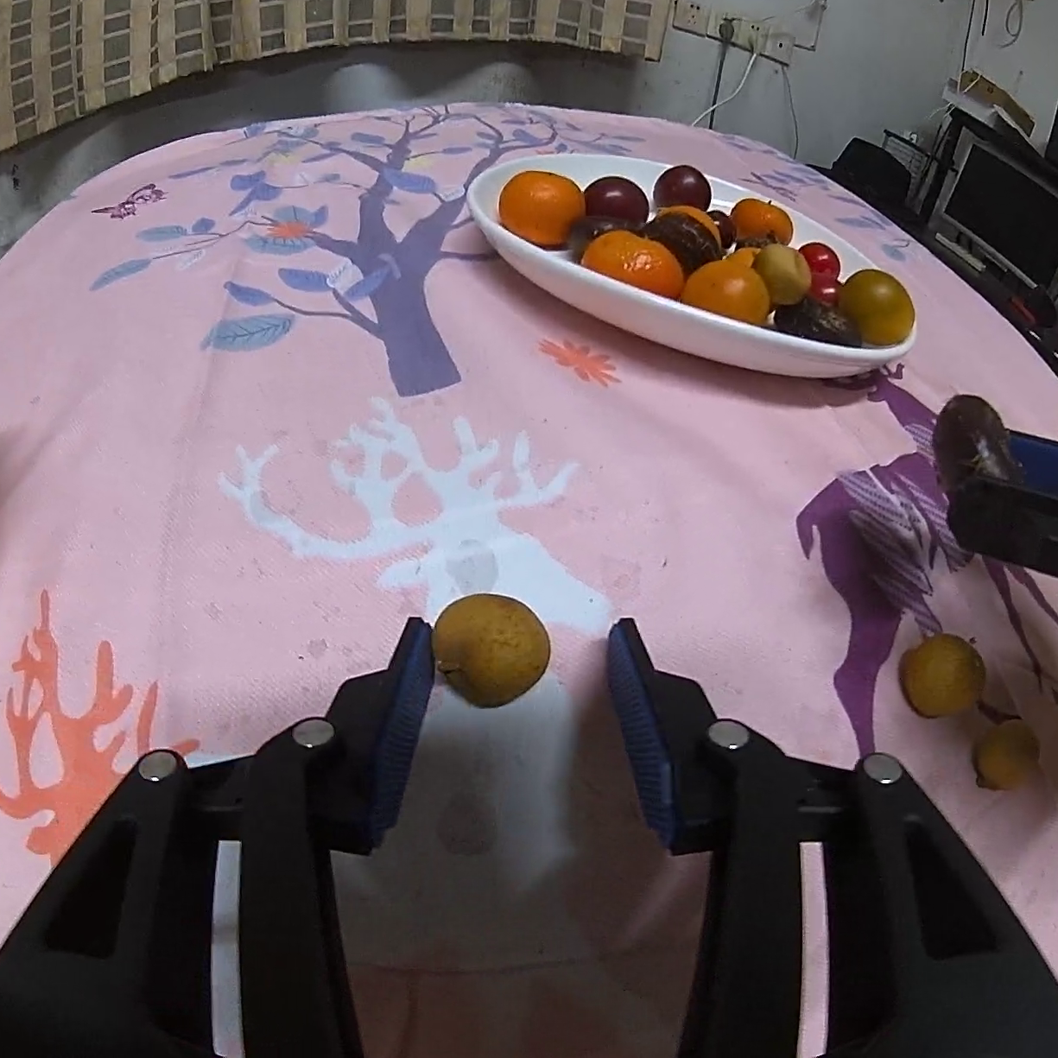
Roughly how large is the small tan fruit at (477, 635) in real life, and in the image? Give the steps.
Physical span ≈ 2.6 cm
Endpoints: (447, 605), (530, 688)
Span in the image = sqrt((530 - 447)^2 + (688 - 605)^2) = 117 px
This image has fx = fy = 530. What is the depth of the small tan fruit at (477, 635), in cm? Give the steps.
Distance from the camera = focal length * physical span / span in the image = 530 * 2.6 / 117 = 11.8 cm
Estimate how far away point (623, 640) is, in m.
0.111
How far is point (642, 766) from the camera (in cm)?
8.5
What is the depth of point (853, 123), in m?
0.929
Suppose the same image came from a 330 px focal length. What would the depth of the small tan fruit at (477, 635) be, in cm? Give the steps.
Distance from the camera = focal length * physical span / span in the image = 330 * 2.6 / 117 = 7.3 cm
